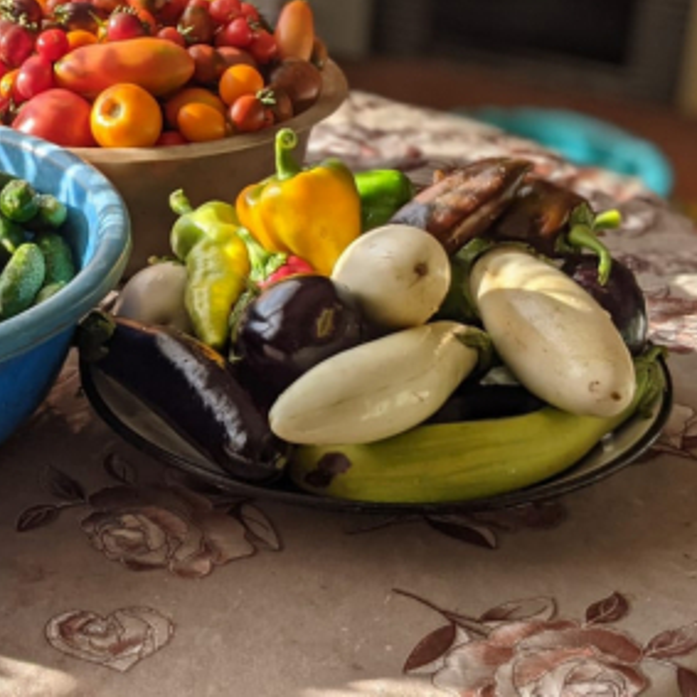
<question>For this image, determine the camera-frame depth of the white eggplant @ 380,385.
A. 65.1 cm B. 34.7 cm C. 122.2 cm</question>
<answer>C</answer>
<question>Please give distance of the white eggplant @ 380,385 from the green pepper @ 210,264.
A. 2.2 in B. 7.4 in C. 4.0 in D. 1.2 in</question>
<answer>B</answer>
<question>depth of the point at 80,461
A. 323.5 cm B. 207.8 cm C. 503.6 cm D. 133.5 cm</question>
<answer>D</answer>
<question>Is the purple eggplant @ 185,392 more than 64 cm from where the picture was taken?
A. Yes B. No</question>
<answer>A</answer>
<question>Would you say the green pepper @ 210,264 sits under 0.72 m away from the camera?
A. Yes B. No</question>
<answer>B</answer>
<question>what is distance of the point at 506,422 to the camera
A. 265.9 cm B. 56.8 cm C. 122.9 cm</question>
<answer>C</answer>
